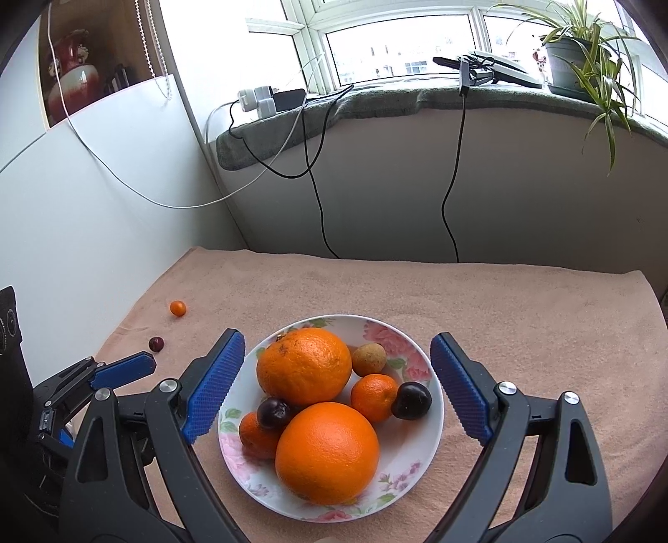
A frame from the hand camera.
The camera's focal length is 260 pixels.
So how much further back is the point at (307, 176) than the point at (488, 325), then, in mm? Around 225 mm deeper.
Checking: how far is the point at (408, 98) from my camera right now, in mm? It's 299 mm away.
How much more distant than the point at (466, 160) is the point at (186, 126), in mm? Around 128 mm, I think.
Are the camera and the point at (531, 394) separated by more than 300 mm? No
